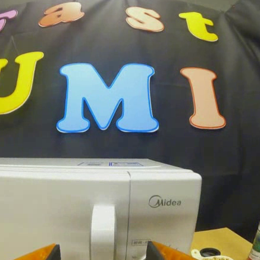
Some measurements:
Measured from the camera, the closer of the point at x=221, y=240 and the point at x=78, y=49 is the point at x=221, y=240.
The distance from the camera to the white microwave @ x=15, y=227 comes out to one hundred forty-three millimetres.
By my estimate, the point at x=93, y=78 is six hundred eighty-one millimetres from the camera.
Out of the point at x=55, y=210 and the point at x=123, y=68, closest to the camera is the point at x=55, y=210.
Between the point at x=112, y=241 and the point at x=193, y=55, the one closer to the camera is the point at x=112, y=241.
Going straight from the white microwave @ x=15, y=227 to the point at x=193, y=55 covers nine hundred two millimetres.
